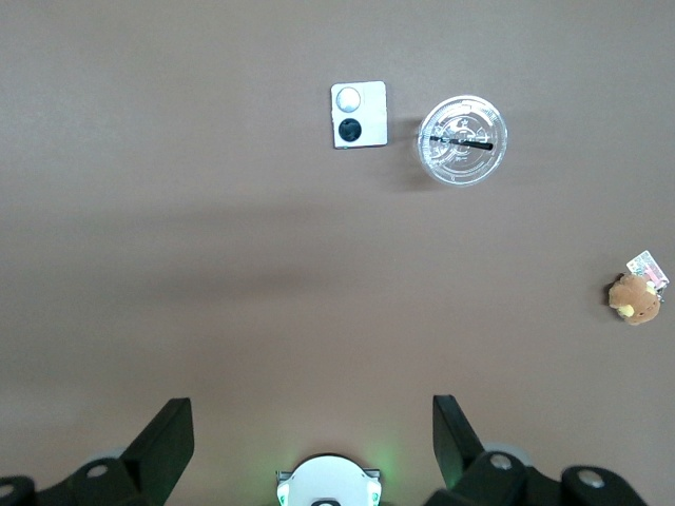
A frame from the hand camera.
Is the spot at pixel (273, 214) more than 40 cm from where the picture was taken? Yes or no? Yes
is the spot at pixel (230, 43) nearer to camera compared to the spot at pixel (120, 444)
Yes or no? Yes
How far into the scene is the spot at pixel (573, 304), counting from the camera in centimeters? 63.9
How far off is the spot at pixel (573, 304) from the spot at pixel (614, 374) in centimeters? 15.4
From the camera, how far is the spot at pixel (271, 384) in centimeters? 68.5
